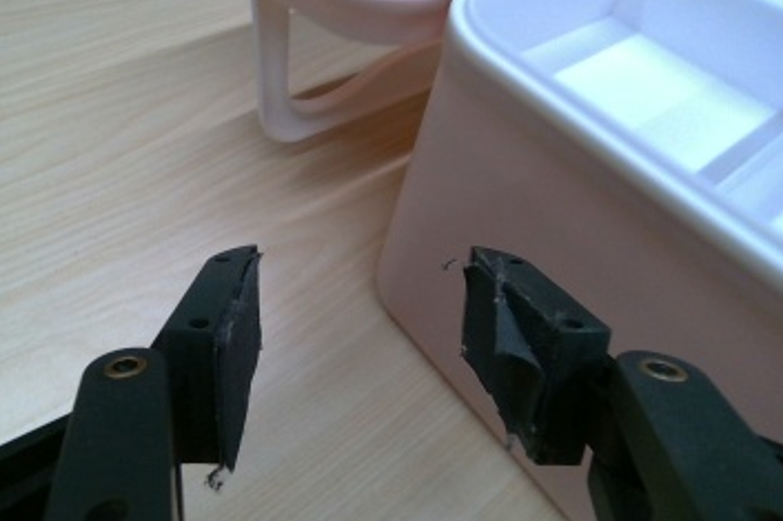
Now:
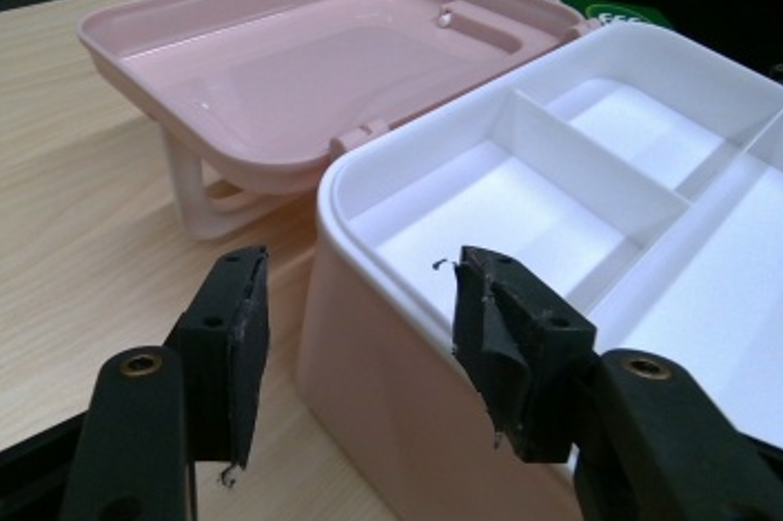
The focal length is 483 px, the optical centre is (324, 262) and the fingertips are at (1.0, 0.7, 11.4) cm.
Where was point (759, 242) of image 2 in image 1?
out of view
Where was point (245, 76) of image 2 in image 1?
out of view
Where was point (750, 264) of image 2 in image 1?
out of view
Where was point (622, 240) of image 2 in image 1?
[772, 115]
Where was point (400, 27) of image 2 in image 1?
out of view
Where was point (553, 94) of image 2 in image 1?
out of view
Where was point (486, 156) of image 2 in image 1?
[609, 31]
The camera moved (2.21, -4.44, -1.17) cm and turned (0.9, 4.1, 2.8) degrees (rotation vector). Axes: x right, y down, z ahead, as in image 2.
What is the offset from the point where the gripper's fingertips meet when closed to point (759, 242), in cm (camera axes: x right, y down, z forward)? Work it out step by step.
Match in image 1: out of view, so can't triangulate
Estimated depth ≈ 19.1 cm
Right of the camera ≈ 17.4 cm
Down from the camera ≈ -0.8 cm
Offset = (right, down, depth) − fingertips = (17.4, -0.8, 19.1) − (1.0, 0.7, 11.4) = (16.4, -1.5, 7.7) cm
Would closing now pinch that exact spot? no
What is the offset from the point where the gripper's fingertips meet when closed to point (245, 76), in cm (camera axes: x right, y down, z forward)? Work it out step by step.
Match in image 1: out of view, so can't triangulate
Estimated depth ≈ 24.3 cm
Right of the camera = (x − centre x) × depth ÷ focal length = (245 − 324) × 24.3 ÷ 483 = -4.0 cm
Down from the camera = (y − centre y) × depth ÷ focal length = (76 − 262) × 24.3 ÷ 483 = -9.4 cm
Offset = (right, down, depth) − fingertips = (-4.0, -9.4, 24.3) − (1.0, 0.7, 11.4) = (-5.0, -10.1, 12.9) cm
Would closing now pinch that exact spot? no
